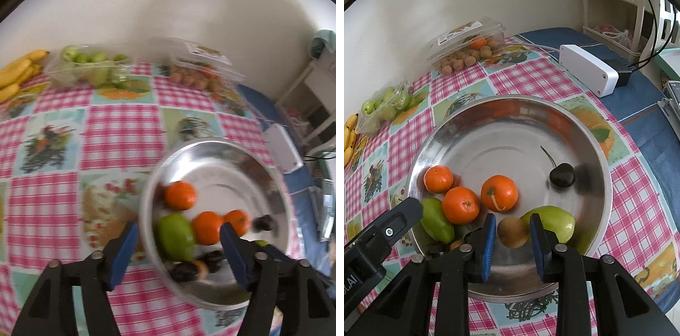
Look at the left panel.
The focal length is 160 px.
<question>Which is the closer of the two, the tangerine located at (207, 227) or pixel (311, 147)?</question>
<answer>the tangerine located at (207, 227)</answer>
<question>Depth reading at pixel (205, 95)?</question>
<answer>332 mm</answer>
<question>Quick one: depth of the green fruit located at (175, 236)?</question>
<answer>147 mm</answer>
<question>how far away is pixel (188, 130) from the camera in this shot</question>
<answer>258 mm</answer>
